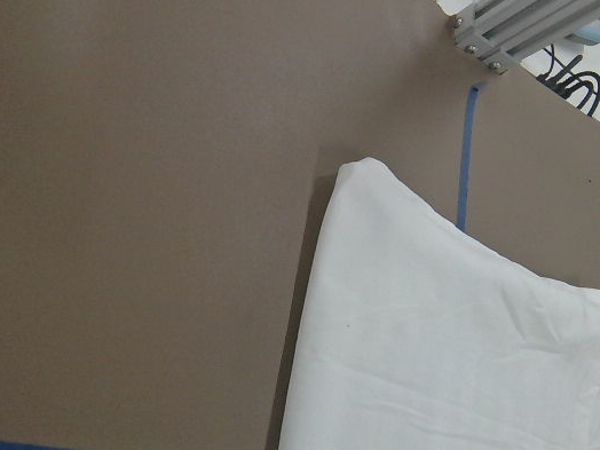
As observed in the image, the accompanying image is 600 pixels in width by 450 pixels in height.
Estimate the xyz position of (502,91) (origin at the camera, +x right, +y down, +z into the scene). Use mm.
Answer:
(192, -127, 513)

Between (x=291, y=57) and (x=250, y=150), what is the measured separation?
0.083 meters

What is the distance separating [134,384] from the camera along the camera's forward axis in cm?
27.6

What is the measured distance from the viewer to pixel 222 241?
322 millimetres

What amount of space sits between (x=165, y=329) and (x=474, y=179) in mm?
300

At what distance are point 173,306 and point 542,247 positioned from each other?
14.00 inches

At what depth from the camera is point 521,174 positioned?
0.501 metres

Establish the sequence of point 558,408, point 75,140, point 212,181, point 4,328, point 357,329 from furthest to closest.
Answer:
point 558,408
point 357,329
point 212,181
point 75,140
point 4,328

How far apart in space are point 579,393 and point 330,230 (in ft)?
0.945

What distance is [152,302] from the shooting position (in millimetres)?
291

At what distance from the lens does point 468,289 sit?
413 mm

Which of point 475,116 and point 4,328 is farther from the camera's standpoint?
point 475,116

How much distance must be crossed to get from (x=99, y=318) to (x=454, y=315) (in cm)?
25.6

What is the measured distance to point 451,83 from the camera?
47.4 centimetres

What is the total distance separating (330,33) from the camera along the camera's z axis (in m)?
0.409

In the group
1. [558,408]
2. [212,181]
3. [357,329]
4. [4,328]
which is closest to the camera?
[4,328]

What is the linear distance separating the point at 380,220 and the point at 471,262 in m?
0.091

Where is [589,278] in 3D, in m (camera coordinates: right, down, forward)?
(0.286, 0.053, 0.525)

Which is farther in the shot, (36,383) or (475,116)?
(475,116)

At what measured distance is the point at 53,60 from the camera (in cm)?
29.3

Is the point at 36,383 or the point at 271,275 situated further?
the point at 271,275

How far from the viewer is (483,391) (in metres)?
0.406

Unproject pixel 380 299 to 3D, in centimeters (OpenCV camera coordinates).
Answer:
(5.6, 5.2, 36.9)
